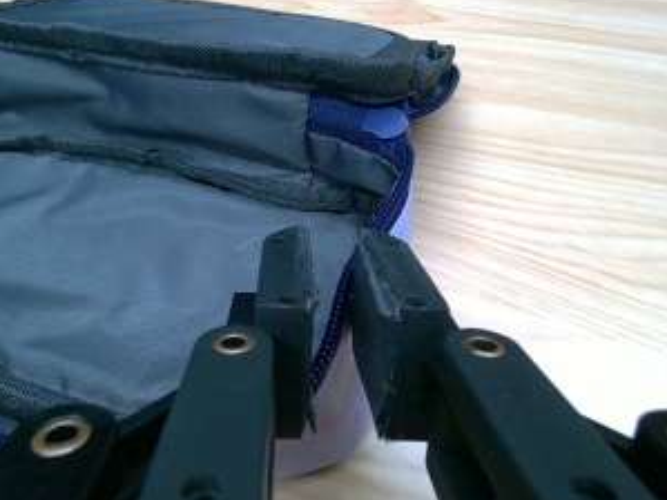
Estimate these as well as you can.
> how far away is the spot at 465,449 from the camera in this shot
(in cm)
6.9
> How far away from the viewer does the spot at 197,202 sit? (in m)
0.166
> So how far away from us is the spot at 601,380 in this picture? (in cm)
13.7
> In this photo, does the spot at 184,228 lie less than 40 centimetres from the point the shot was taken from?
Yes
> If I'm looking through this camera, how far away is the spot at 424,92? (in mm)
144
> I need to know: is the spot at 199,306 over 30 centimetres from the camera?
No
